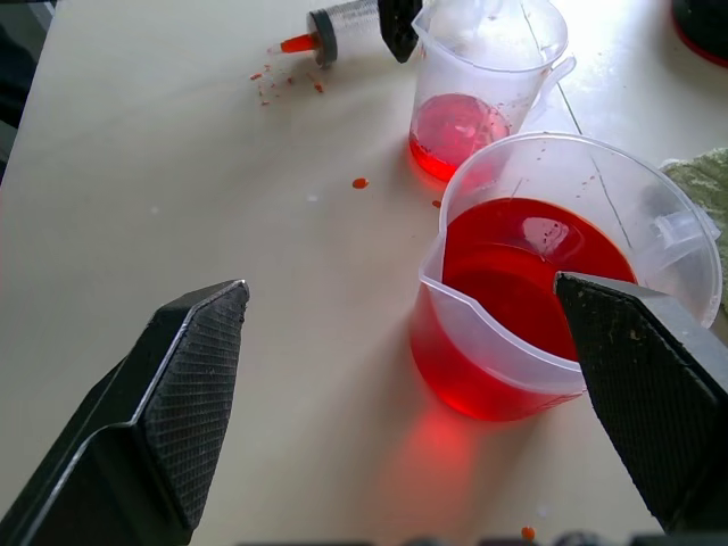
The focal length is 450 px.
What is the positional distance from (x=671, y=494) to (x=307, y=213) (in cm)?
24.0

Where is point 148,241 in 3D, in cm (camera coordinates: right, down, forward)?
(-12.9, -2.0, 26.5)

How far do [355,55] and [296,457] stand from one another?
0.281 m

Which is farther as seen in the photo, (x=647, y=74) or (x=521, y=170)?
(x=647, y=74)

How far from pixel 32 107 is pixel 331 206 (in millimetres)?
232

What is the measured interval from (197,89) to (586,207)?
282mm

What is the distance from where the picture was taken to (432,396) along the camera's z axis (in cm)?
22.9

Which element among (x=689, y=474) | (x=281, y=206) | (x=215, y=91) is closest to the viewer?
(x=689, y=474)

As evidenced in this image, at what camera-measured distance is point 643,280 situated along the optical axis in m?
0.178

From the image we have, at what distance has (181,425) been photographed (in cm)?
6.6

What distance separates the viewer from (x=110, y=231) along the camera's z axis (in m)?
0.267

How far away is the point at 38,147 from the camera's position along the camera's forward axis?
29.4 centimetres

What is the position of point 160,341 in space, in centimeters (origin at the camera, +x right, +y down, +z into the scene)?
(-3.1, 1.0, 6.7)

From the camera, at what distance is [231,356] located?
89 mm

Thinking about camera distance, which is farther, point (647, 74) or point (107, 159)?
point (647, 74)

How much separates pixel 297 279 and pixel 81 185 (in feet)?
0.521

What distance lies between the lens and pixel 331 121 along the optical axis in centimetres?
31.9

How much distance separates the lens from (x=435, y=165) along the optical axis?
11.13 inches

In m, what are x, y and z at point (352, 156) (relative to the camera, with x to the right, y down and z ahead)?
(-0.006, -0.081, 0.304)

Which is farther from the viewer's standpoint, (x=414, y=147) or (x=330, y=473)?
(x=414, y=147)

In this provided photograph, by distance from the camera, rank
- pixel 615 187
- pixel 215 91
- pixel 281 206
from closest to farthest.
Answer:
pixel 615 187 < pixel 281 206 < pixel 215 91

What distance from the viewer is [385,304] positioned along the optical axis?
0.830 ft
